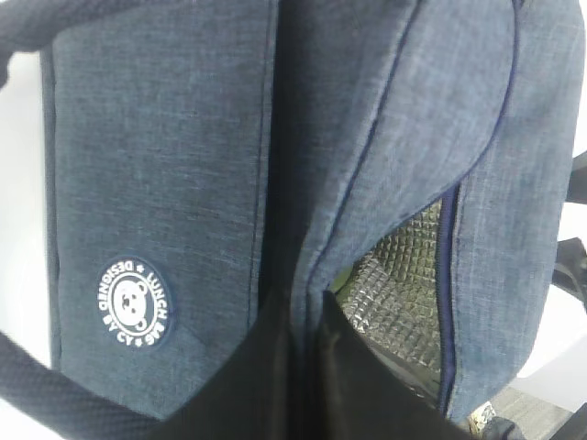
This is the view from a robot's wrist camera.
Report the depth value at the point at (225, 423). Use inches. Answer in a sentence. The point at (225, 423) appears at a camera distance of 2.5 in.
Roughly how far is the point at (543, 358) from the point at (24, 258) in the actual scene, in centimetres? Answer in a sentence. Measured point to point, the point at (543, 358) and the point at (24, 258) are 61.9 cm apart.
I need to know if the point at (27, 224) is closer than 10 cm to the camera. No
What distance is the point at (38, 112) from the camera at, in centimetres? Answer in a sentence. The distance from the camera to the point at (38, 112) is 22.8 cm.
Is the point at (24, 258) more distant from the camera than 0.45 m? No
